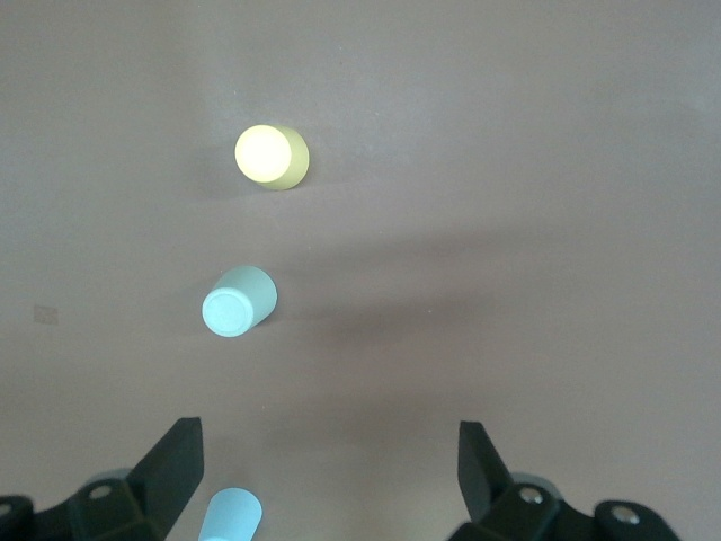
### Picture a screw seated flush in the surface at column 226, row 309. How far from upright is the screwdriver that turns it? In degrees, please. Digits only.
3

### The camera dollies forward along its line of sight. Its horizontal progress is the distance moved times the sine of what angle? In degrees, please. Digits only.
11

